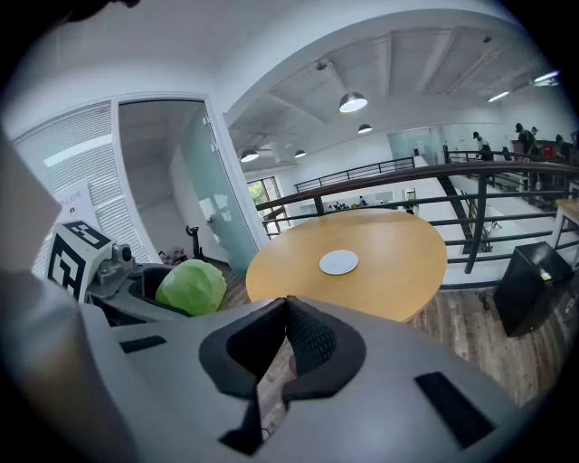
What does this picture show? It shows a wide-angle view from a gripper facing a round wooden table beside a railing in a bright, open indoor workspace.
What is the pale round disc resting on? It is resting on the round wooden table.
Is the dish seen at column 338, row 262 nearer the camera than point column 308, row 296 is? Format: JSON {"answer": false}
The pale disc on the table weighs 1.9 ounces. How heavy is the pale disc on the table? 1.9 ounces
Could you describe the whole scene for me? A fisheye view looks across a round wooden table with a pale disc on it, on an upper level with a wooden floor and a dark railing. To the left are an open frosted glass door, window blinds, a white cube with a black pattern and something bright green. Beyond the railing is a bright white space with hanging lamps, and a black container stands on the floor to the right.
